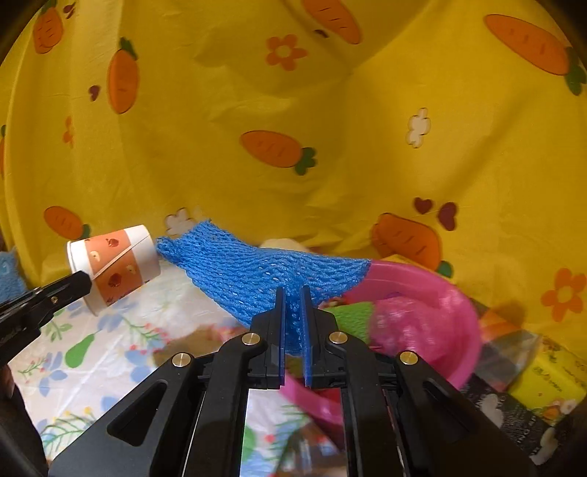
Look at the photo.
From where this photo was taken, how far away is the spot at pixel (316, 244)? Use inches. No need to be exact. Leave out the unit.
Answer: 23
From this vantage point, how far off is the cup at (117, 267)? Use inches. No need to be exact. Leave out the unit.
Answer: 5
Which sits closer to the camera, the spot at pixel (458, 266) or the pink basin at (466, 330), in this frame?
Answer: pink basin at (466, 330)
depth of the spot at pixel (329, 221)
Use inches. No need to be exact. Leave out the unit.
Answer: 22
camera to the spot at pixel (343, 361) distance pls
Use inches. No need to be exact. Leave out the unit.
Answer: 3
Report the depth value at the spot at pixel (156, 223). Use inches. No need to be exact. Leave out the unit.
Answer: 15
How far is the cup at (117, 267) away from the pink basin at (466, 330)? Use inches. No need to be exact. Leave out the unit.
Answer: 13
